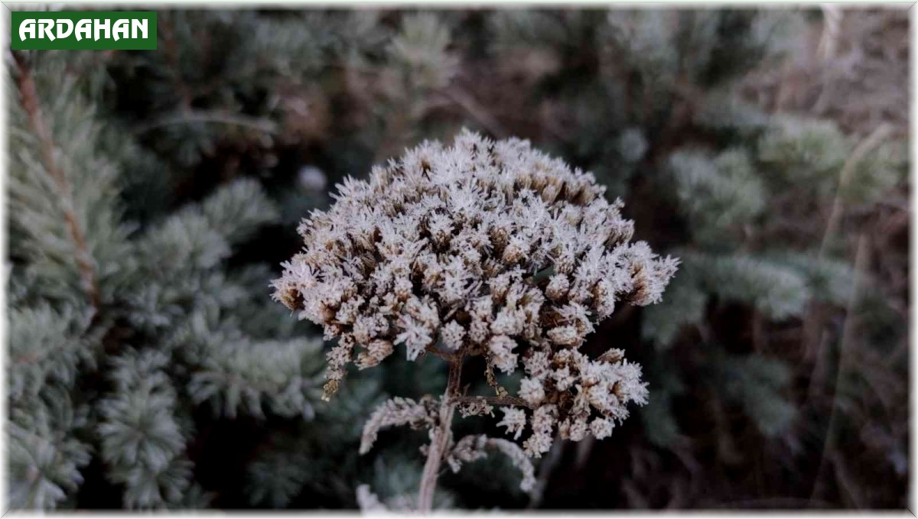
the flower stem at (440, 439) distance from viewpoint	17.2 cm.
